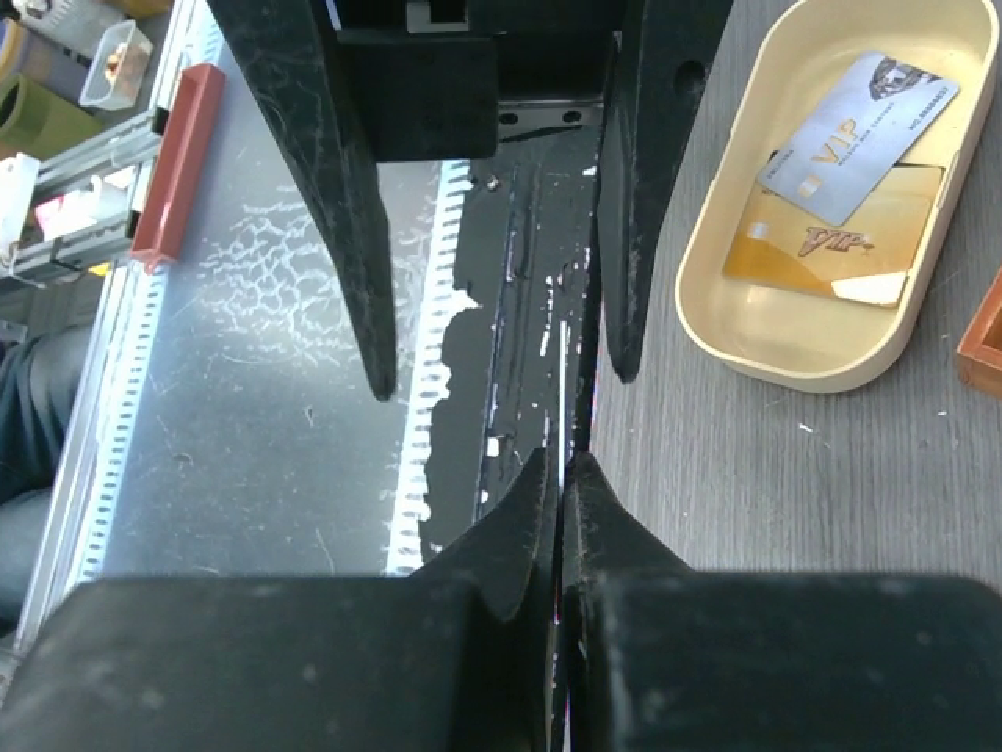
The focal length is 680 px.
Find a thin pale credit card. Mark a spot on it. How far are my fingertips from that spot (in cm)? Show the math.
Where the fingertips would meet: at (559, 466), depth ≈ 14.9 cm
Thin pale credit card: at (886, 101), depth ≈ 32.7 cm
Ahead = object depth - fingertip depth = 32.7 - 14.9 = 17.8 cm
Right of the fingertips ≈ 15.6 cm
Down from the fingertips ≈ -15.6 cm
Distance = sqrt(ahead^2 + right^2 + down^2) = sqrt(17.8^2 + 15.6^2 + (-15.6)^2) = 28.3 cm
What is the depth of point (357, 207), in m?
0.157
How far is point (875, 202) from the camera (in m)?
0.317
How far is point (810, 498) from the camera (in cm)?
30.9
